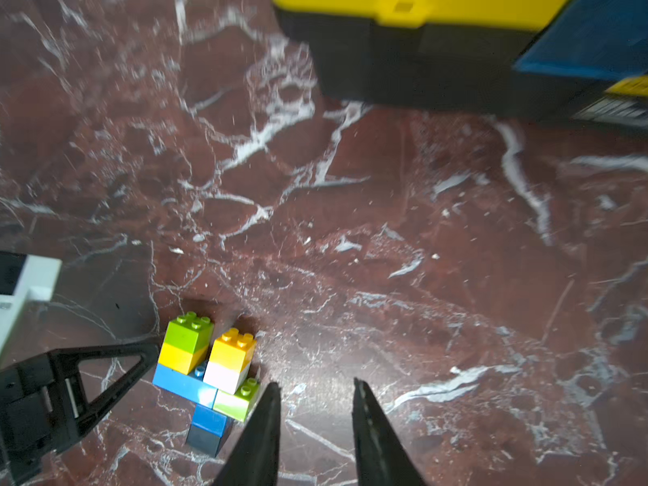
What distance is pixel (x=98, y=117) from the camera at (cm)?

30.3 cm

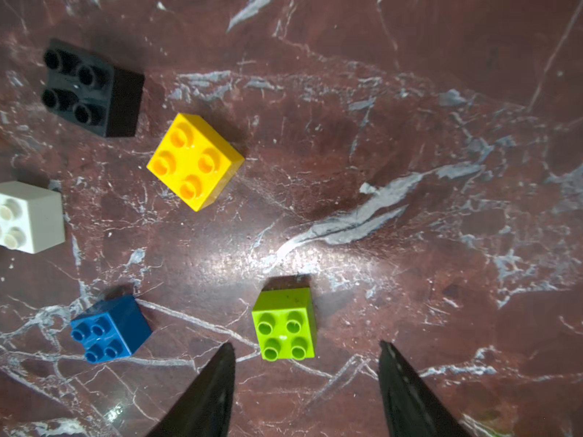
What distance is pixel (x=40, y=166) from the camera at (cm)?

16.0 cm

